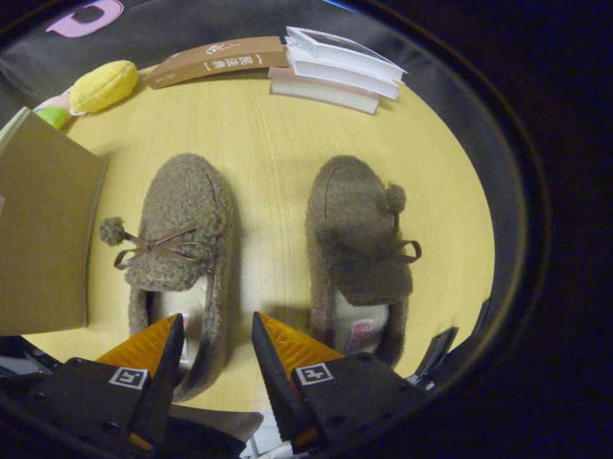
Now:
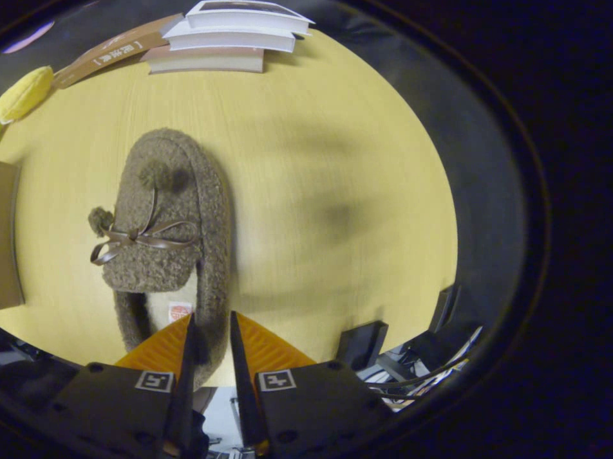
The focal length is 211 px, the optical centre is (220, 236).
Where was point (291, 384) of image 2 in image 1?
on the gripper
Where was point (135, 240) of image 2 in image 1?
moved
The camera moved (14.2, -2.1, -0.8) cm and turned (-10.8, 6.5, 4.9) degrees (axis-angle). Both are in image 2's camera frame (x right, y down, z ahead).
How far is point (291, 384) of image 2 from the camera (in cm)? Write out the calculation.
Same point in image 1: it moves with the camera, so can't triangulate
Depth by eye ≈ 5.5 cm
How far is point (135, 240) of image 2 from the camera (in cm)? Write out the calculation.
Same point in image 1: it moved, so can't triangulate
Depth by eye ≈ 13.2 cm
